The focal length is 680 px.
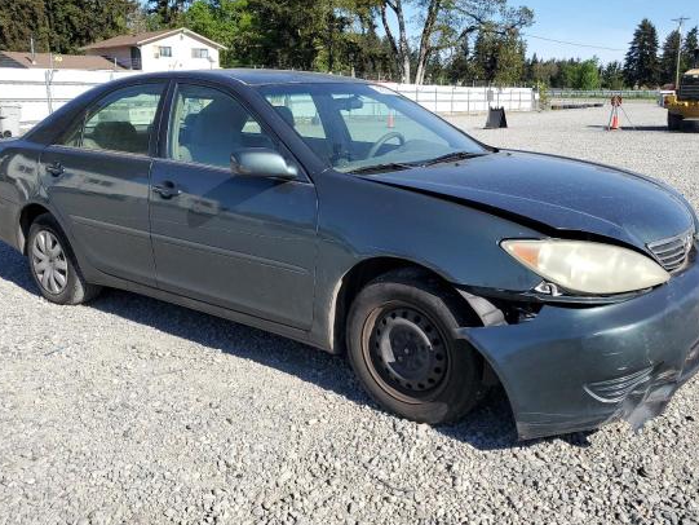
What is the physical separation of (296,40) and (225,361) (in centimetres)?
5674

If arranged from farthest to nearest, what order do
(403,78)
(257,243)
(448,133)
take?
(403,78), (448,133), (257,243)

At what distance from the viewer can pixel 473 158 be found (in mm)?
3974

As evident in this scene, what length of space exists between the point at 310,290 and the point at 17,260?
4.16 meters

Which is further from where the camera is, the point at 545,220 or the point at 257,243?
the point at 257,243

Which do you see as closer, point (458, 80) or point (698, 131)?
point (698, 131)

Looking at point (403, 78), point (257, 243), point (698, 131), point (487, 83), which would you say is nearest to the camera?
point (257, 243)

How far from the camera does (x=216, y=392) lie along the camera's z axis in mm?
3638

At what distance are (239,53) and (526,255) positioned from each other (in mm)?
64591

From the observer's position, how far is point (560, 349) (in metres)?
2.66

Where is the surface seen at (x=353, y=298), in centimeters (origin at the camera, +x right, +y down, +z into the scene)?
(2, 18, 339)

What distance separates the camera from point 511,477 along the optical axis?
2821mm

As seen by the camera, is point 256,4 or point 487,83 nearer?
point 256,4

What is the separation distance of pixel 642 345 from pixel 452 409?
2.78 feet

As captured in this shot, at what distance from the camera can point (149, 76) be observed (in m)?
4.39

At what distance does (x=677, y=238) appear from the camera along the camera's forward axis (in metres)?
3.13

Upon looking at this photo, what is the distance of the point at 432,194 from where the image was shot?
121 inches

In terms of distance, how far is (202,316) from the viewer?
15.8 ft

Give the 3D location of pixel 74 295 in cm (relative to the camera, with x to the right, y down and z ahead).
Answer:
(-197, 24, 490)

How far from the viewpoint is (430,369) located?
10.1ft

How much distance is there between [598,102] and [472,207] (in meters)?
70.8

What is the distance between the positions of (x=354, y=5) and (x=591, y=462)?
165ft

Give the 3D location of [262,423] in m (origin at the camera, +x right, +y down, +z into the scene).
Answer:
(-0.42, 0.77, 3.30)
